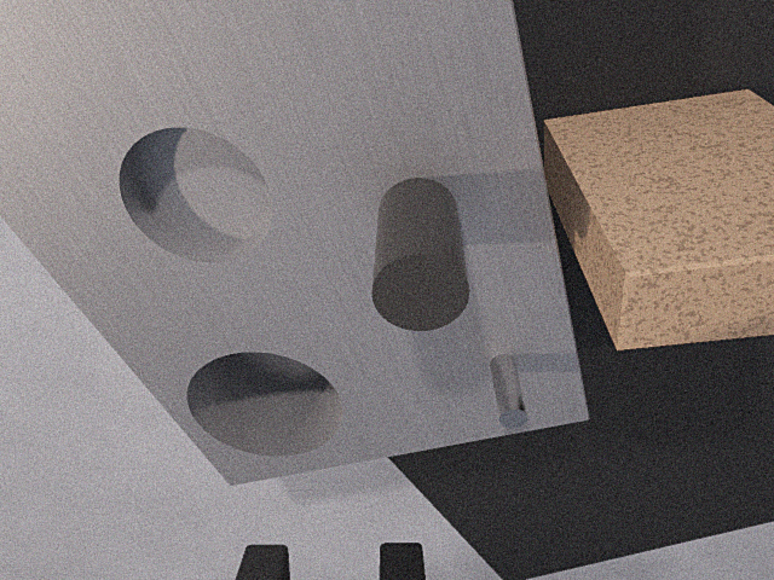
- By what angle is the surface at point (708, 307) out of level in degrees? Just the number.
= 0
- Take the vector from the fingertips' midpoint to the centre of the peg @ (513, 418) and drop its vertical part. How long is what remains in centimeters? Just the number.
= 5
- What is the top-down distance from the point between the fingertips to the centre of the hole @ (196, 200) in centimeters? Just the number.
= 6
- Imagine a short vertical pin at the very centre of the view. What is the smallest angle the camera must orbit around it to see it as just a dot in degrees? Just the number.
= 37
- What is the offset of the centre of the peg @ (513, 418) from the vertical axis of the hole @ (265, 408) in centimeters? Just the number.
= 8
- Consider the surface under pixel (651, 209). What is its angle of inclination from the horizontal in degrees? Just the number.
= 90
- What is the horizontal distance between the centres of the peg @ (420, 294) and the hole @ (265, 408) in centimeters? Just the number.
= 9
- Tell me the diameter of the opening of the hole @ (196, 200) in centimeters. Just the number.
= 4
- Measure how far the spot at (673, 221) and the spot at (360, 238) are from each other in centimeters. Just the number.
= 7
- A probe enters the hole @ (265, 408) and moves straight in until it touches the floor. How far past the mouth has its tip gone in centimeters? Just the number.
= 4
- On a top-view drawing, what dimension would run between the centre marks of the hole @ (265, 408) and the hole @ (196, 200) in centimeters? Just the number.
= 8
